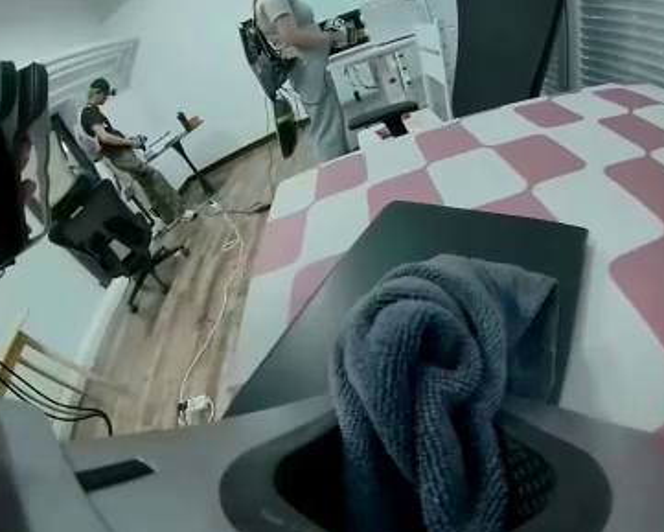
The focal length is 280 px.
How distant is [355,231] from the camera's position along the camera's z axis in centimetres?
23.3

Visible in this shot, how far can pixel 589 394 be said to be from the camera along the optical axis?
8.1 centimetres

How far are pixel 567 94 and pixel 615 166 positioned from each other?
0.21 m

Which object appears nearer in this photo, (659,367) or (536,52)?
(659,367)

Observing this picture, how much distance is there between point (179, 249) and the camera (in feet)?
7.78

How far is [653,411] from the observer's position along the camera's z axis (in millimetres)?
59

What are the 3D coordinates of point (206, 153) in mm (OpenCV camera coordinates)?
(-1730, -1451, 3603)

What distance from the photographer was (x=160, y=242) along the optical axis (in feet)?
9.33

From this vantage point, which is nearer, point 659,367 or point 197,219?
point 659,367

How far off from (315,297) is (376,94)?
2933 mm

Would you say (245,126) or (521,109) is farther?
(245,126)

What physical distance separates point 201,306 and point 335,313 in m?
1.80

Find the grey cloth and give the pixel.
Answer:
(431, 367)

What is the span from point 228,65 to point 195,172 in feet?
4.24

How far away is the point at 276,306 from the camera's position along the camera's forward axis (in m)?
0.21

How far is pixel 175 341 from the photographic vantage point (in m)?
1.64

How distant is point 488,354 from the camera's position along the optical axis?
70 mm

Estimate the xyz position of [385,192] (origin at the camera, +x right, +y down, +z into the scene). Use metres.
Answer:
(0.049, -0.071, 0.256)
